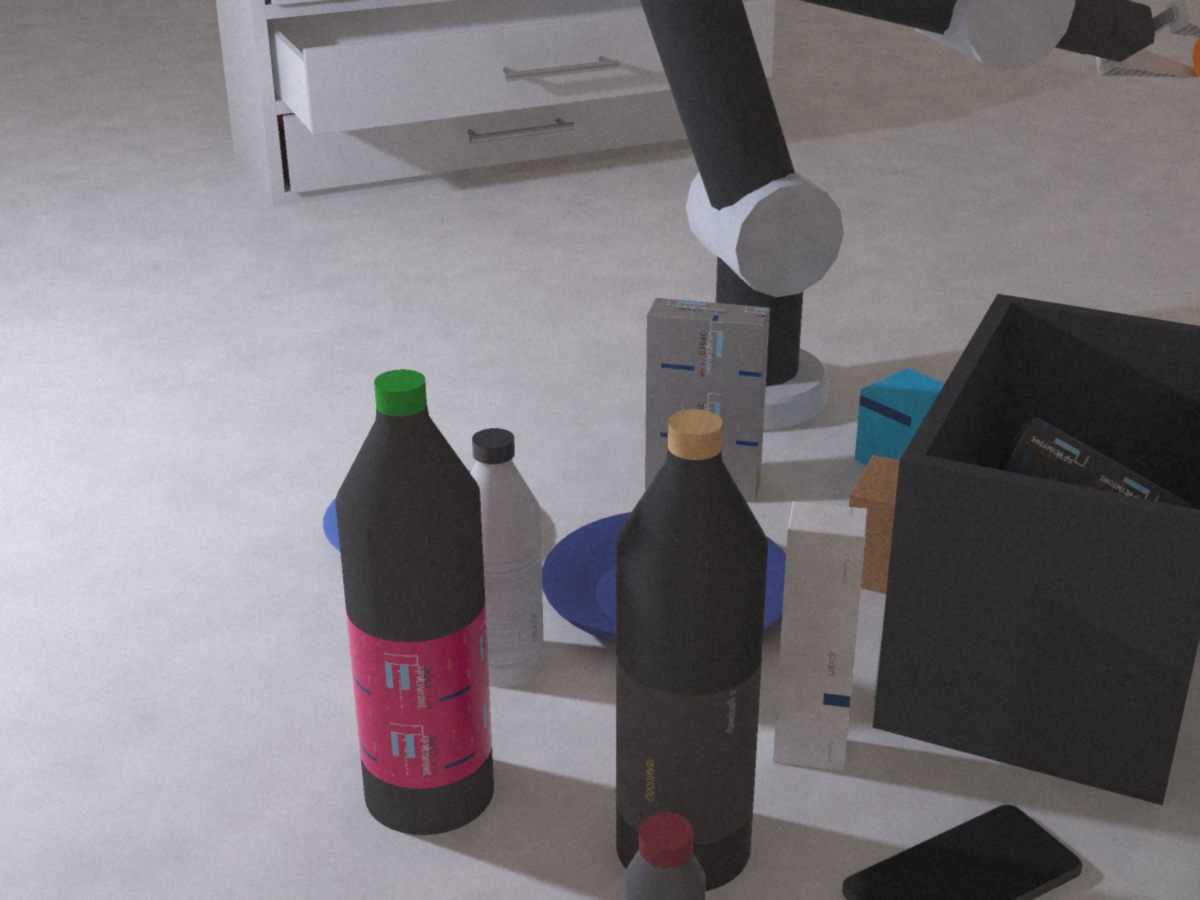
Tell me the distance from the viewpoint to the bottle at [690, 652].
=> approx. 89.4 cm
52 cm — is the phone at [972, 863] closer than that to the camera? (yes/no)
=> no
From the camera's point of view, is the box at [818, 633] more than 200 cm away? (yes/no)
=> no
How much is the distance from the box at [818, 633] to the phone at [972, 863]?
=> approx. 17.3 cm
